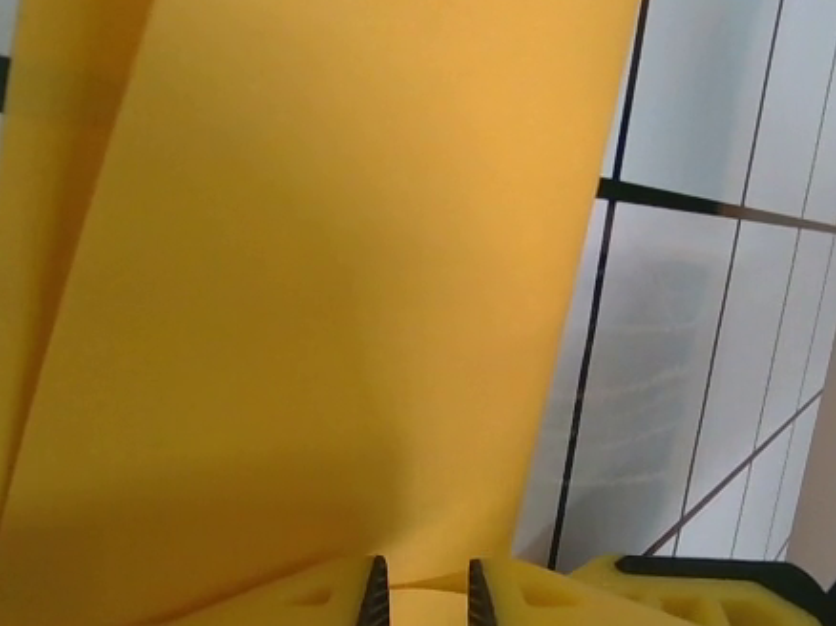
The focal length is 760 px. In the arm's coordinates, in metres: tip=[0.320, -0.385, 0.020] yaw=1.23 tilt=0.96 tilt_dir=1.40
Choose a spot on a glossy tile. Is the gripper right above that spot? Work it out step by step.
Glossy tile: pixel (766, 245)
Where the gripper would land: (371, 563)
Offset right in the image ~ 0.215 m
Offset up in the image ~ 0.001 m
Image right, in the arm's axes = (cos(yaw), sin(yaw)) = (cos(1.23), sin(1.23)) = (0.334, 0.942)
Image up, in the arm's axes = (-sin(yaw), cos(yaw)) = (-0.942, 0.334)
Move = offset right * image right + offset up * image up = 0.215 * (0.334, 0.942) + 0.001 * (-0.942, 0.334) = (0.071, 0.203) m
Target = tip + move = (0.320, -0.385) + (0.071, 0.203) = (0.391, -0.182) m
Length of the move = sqrt(0.071**2 + 0.203**2) = 0.215 m
Lined up (within 0.02 m)? 0.215 >= 0.02, so no
